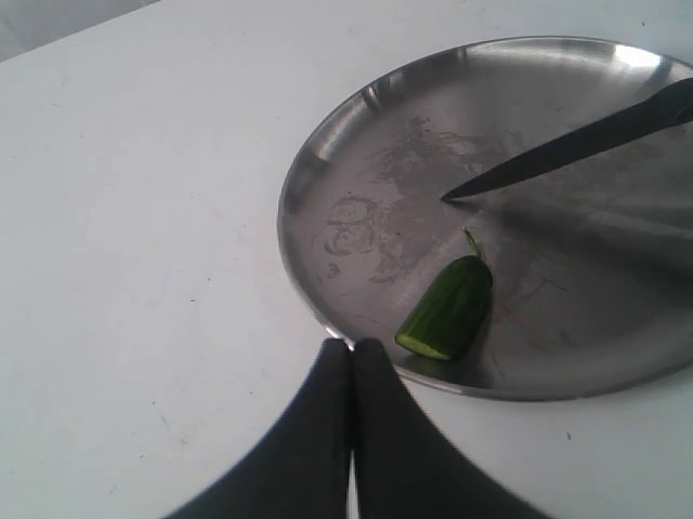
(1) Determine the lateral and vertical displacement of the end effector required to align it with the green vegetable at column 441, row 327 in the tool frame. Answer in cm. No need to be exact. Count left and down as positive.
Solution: -4, 3
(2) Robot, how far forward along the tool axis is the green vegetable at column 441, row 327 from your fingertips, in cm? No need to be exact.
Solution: 8
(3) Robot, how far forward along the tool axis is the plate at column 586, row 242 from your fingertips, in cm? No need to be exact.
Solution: 13
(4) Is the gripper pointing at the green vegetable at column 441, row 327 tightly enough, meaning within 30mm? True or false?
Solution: false
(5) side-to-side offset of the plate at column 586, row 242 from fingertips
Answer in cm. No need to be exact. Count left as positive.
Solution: -11
